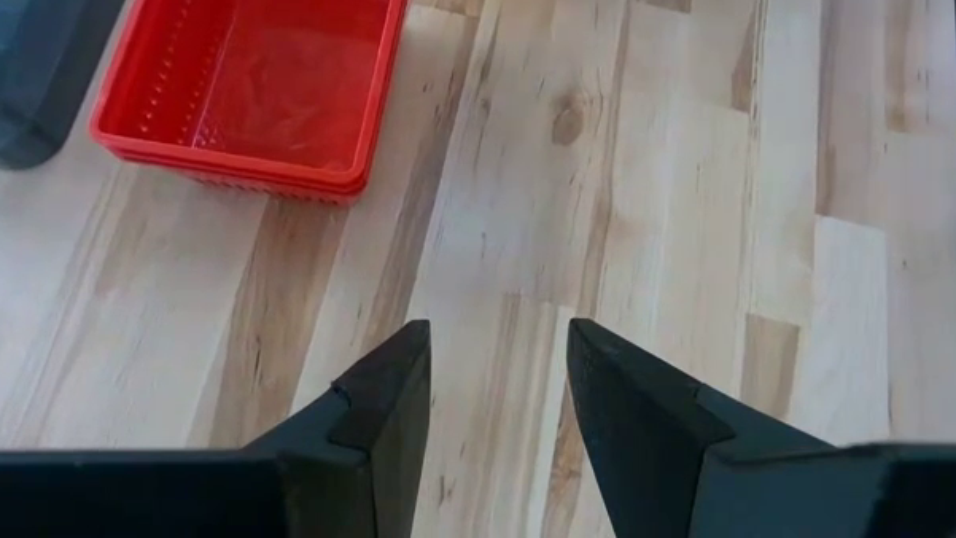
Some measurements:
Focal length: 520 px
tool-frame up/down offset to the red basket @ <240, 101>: up 0.039 m
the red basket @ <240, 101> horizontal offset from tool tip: left 0.133 m
